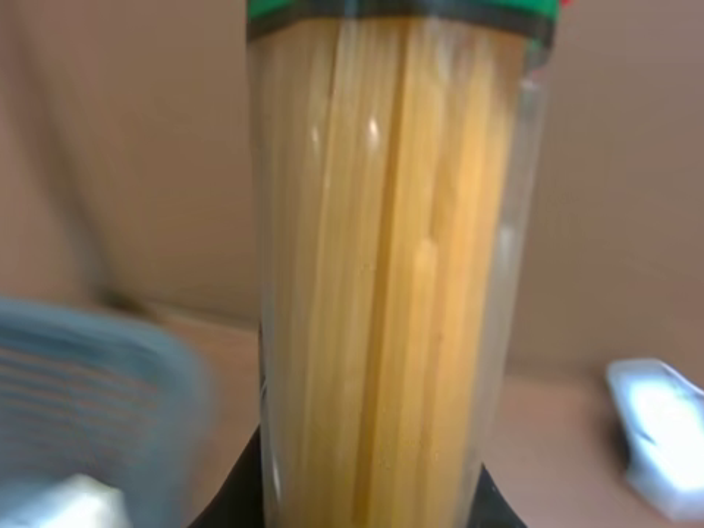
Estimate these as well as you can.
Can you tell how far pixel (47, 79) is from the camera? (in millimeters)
Pixel (47, 79) sits about 548 mm away.
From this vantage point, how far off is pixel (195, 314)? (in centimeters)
Around 73.6 cm.
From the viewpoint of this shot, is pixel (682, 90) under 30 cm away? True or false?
false
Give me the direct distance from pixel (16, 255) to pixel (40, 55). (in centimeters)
roughly 27.9 cm
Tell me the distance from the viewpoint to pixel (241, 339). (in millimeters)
The camera is 701 mm from pixel (241, 339).
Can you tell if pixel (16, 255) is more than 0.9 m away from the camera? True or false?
false
